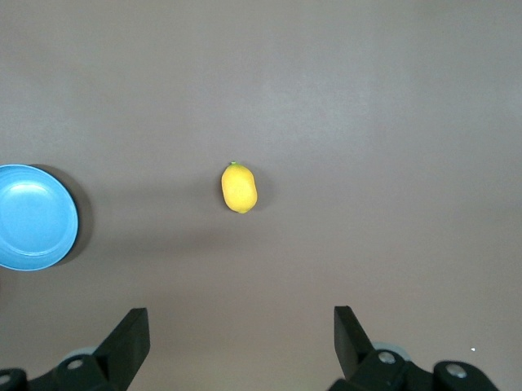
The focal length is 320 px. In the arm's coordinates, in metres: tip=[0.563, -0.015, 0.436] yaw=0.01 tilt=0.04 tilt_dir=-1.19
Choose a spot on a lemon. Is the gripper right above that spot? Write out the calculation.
Lemon: pixel (240, 193)
Going straight down, the gripper lands at: (251, 197)
Gap right in the picture ≈ -0.019 m
Gap up in the picture ≈ 0.008 m
Picture right, in the arm's axes = (cos(yaw), sin(yaw)) = (cos(0.01), sin(0.01)) = (1.000, 0.010)
Picture up, in the arm's axes = (-sin(yaw), cos(yaw)) = (-0.010, 1.000)
Move = gap right × picture right + gap up × picture up = -0.019 × (1.000, 0.010) + 0.008 × (-0.010, 1.000) = (-0.019, 0.008) m
Target = tip + move = (0.563, -0.015) + (-0.019, 0.008) = (0.544, -0.007) m
Length of the move = √((-0.019)² + 0.008²) = 0.021 m
Lined up (within 0.02 m)? 0.021 ≥ 0.02, so no
